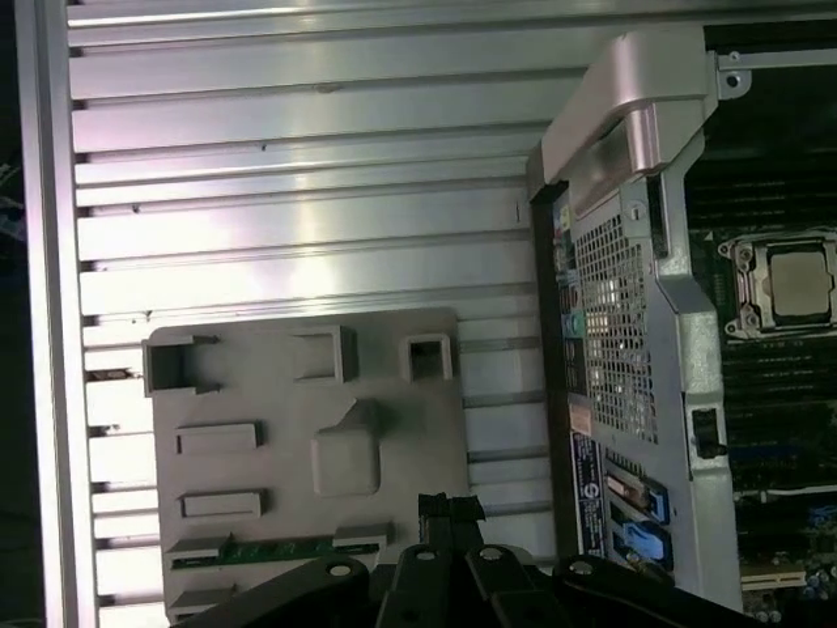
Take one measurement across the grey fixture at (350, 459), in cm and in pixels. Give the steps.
Real size ≈ 21.8 cm
Endpoints: (157, 476), (467, 449)
Size in pixels = √((467 − 157)² + (476 − 449)²) = 311 px
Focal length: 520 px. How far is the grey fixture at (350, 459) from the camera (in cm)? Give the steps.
Distance = focal length × real size ÷ size in pixels = 520 × 21.8 ÷ 311 = 36.5 cm
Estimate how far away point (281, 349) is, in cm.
36.4
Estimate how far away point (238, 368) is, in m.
0.363
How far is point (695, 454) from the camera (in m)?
0.206
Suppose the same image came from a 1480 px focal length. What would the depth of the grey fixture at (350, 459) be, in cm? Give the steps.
Distance = focal length × real size ÷ size in pixels = 1480 × 21.8 ÷ 311 = 103.7 cm
